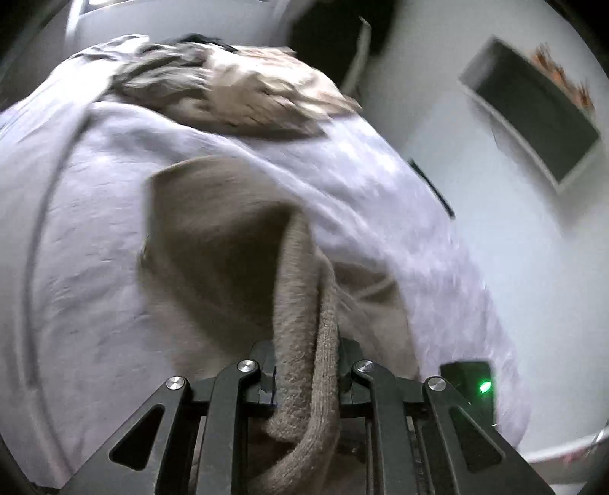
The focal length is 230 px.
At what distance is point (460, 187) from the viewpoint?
3.315 ft

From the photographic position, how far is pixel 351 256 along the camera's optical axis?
0.317m

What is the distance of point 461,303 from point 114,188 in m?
0.594

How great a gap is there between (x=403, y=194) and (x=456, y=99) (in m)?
1.059

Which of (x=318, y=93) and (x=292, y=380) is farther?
(x=318, y=93)

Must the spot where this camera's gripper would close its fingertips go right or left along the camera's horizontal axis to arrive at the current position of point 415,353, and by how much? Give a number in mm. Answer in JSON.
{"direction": "right", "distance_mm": 155}

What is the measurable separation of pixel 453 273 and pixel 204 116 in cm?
54.9

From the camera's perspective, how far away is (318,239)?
1.019 ft

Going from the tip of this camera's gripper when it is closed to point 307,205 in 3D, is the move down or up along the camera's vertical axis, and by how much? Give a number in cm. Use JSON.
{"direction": "up", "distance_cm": 11.1}

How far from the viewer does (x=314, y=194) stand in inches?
13.33

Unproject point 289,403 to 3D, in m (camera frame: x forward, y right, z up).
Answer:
(0.066, -0.005, -0.047)

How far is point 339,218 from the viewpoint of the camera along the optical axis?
33.9 cm

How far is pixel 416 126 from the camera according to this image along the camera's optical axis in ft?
3.779

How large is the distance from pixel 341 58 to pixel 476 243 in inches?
53.06

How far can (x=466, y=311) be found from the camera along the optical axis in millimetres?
349

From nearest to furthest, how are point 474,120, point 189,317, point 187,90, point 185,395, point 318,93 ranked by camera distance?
point 185,395 → point 189,317 → point 187,90 → point 318,93 → point 474,120

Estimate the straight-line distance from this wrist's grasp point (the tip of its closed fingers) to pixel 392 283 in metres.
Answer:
0.228

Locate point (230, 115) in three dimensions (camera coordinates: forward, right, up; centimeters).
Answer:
(36.5, -14.0, 26.7)

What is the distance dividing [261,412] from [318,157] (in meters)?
0.422

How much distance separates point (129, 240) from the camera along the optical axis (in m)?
0.226

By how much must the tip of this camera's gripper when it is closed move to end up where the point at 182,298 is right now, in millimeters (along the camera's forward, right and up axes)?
(54, -108, 0)

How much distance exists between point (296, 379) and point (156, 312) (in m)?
0.185

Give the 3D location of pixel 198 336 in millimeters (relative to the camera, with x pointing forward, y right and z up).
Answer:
(178, -91, -65)

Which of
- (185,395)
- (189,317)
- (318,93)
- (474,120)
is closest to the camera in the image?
(185,395)

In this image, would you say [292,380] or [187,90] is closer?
[292,380]

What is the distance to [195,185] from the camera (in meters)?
0.156

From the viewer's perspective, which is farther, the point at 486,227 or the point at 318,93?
the point at 486,227
